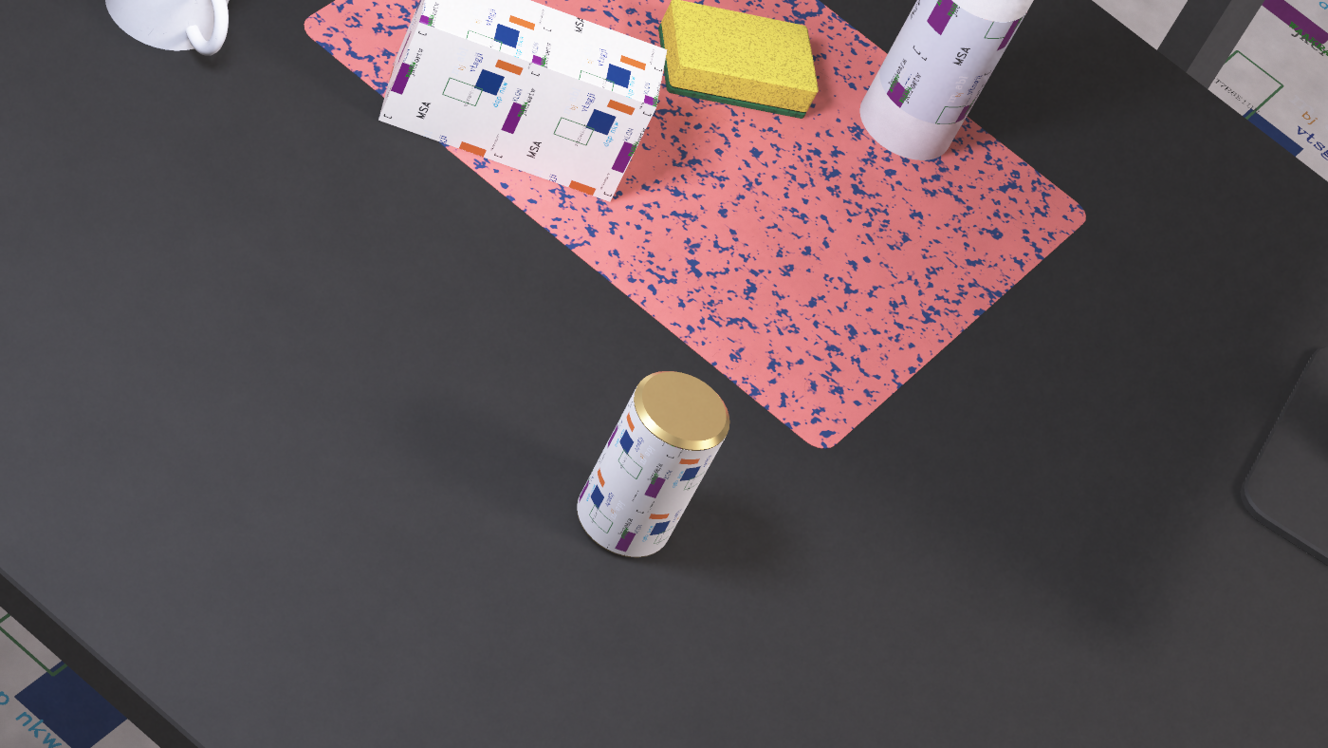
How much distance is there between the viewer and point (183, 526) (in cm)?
228.4

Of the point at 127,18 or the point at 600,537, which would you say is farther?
the point at 127,18

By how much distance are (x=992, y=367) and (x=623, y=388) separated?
0.307 metres

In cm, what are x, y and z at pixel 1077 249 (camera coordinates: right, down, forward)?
(31.7, -9.6, 277.0)

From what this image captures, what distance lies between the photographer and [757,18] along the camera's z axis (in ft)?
9.074

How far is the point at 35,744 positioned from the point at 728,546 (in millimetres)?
1075

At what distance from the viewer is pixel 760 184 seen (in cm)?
269.0

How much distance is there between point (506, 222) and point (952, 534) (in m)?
0.386

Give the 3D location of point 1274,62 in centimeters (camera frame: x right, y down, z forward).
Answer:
(78.6, -40.1, 465.1)

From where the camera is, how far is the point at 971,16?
8.748 ft

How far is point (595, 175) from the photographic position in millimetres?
2602

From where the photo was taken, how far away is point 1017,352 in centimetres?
266.8

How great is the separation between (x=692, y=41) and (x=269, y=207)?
15.52 inches

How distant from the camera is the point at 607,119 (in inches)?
100.94

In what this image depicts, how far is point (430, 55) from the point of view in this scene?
2.542 metres

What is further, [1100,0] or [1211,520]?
[1100,0]

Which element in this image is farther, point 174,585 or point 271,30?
point 271,30
